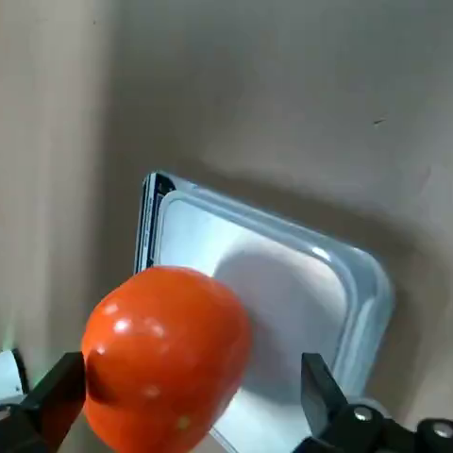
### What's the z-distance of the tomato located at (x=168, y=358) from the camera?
0.14 m

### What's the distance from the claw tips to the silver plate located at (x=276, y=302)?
0.05 m

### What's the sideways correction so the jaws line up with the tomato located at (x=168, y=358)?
left 0.01 m

